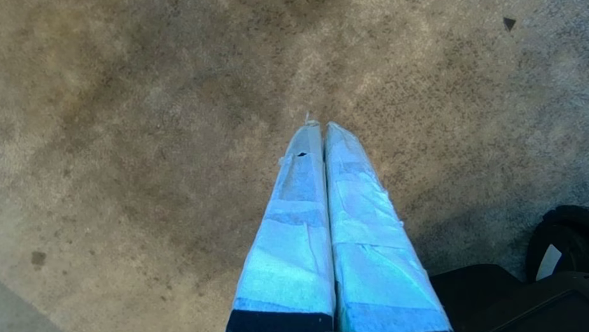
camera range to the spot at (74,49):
0.431 metres
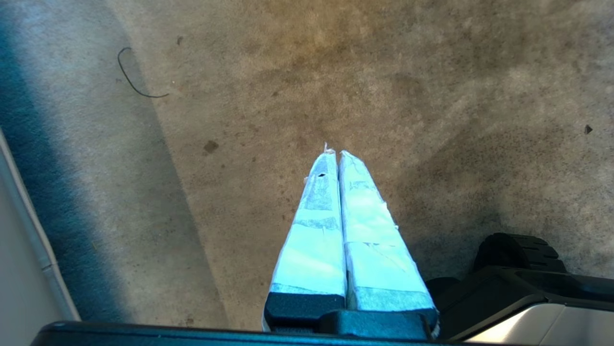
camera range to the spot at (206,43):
0.495 metres
